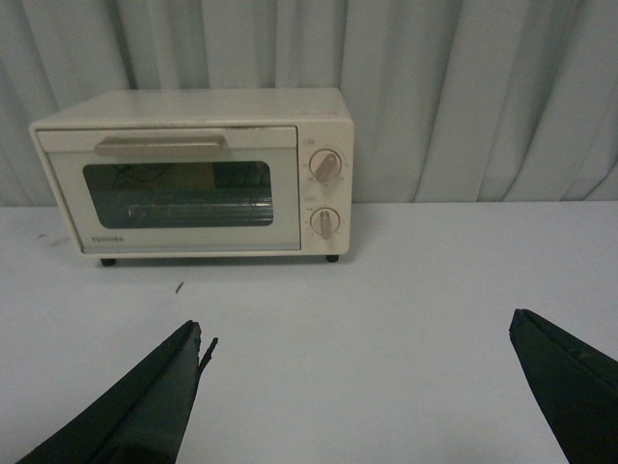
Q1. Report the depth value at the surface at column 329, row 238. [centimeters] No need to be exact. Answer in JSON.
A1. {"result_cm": 50}

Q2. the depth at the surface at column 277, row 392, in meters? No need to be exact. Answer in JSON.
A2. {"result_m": 0.37}

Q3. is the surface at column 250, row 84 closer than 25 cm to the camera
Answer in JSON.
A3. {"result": false}

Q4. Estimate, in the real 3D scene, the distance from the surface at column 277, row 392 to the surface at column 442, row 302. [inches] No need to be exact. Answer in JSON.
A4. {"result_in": 10}

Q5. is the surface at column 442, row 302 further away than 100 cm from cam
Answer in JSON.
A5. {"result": false}

